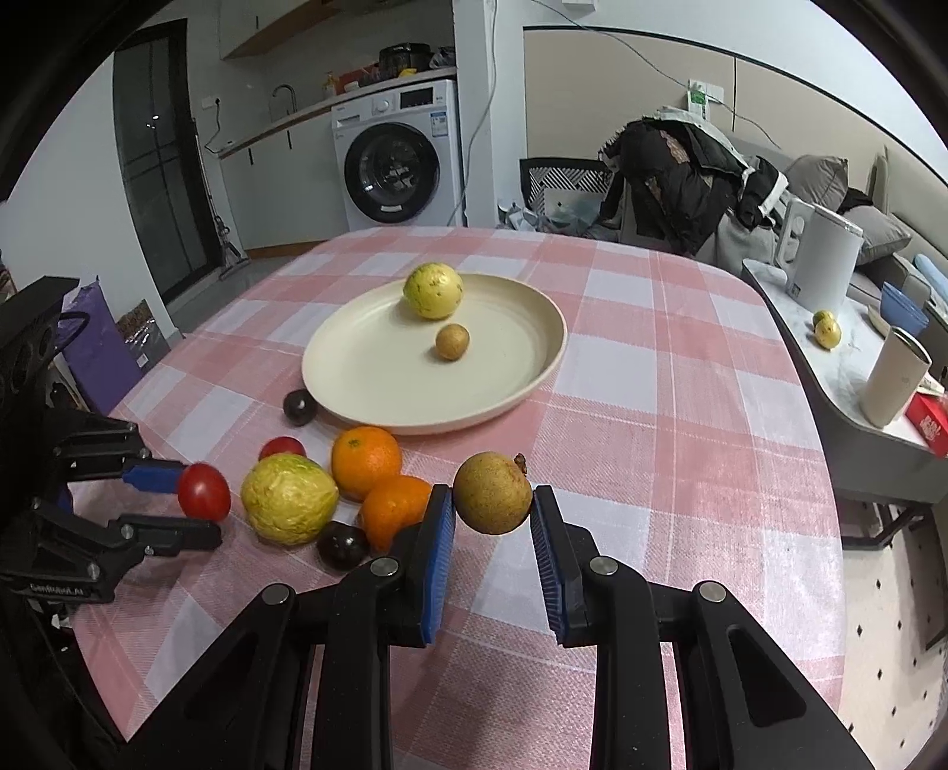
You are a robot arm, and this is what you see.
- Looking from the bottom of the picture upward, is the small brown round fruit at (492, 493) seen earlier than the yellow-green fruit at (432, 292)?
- yes
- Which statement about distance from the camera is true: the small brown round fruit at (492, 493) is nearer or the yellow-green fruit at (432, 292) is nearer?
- the small brown round fruit is nearer
